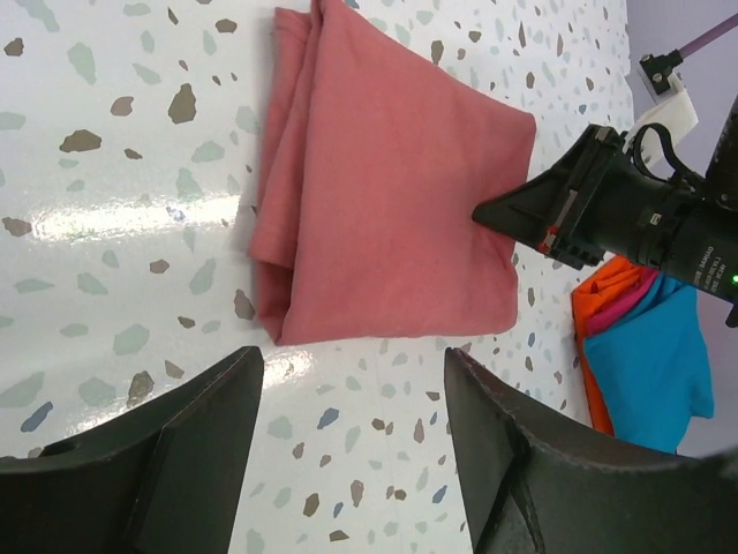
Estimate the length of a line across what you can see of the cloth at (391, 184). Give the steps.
Real size ≈ 21.5 cm
Endpoints: (377, 334), (405, 48)
Size in the image = √((405 - 377)² + (334 - 48)²) = 287 px
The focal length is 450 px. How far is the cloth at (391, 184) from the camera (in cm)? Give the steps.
Distance = focal length × real size / size in the image = 450 × 21.5 / 287 = 33.7 cm
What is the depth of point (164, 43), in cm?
25.2
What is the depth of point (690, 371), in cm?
54.1
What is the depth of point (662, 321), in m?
0.52
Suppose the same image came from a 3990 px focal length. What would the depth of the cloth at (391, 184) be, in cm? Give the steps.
Distance = focal length × real size / size in the image = 3990 × 21.5 / 287 = 298.9 cm
